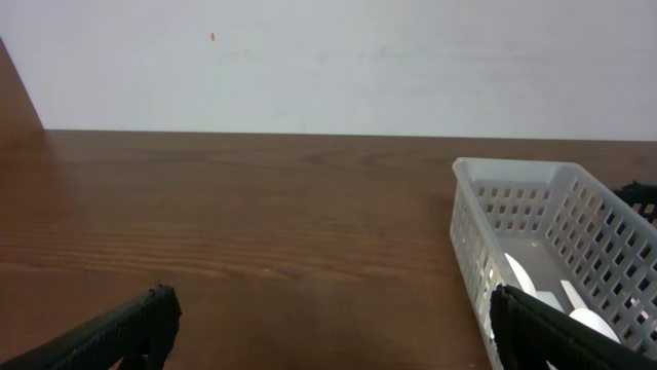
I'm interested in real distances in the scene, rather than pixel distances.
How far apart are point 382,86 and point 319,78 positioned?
0.354 ft

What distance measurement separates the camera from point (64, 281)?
314 millimetres

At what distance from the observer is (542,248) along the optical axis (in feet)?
1.18

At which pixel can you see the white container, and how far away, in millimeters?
[554,247], 350 millimeters

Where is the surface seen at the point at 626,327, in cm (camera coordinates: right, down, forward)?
(23.3, 11.2, 26.0)

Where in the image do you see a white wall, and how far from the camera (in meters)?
(329, 63), 0.553 meters

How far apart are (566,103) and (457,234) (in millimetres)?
412

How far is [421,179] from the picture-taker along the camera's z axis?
1.600 ft

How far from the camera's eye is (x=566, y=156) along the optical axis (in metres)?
0.56

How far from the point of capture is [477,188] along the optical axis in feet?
1.15

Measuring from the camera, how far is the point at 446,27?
0.52m

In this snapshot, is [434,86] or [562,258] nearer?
[562,258]

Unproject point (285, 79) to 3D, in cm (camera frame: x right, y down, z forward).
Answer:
(-7.7, -18.1, 56.9)

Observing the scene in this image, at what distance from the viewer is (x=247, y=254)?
0.35 metres

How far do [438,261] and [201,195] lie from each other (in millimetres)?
307

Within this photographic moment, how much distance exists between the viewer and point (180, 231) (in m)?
0.38

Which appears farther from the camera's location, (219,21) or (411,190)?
(219,21)

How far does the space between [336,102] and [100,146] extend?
41.5 centimetres

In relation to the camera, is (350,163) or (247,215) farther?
(350,163)
